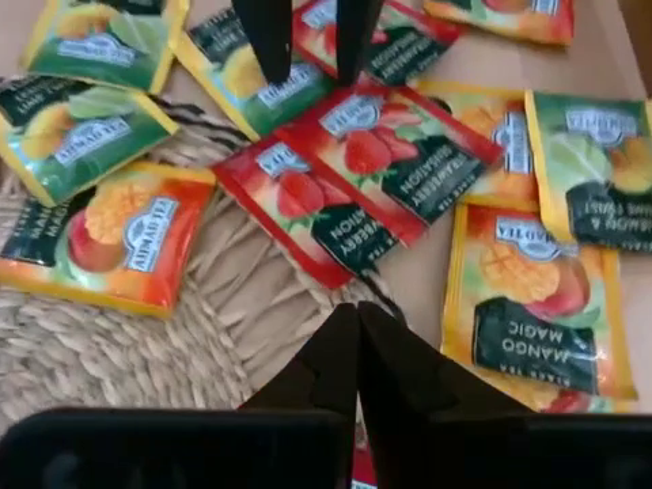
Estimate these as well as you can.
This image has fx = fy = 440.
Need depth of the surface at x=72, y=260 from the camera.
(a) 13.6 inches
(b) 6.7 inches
b
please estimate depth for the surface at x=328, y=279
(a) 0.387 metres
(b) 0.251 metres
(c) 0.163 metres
c
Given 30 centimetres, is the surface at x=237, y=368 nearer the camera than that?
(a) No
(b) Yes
b
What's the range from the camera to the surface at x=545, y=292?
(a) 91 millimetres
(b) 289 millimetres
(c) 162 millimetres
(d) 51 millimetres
c
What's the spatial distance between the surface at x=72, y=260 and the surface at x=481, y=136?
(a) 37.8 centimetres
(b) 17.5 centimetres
b
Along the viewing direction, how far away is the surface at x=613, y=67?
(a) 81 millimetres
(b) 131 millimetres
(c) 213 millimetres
c
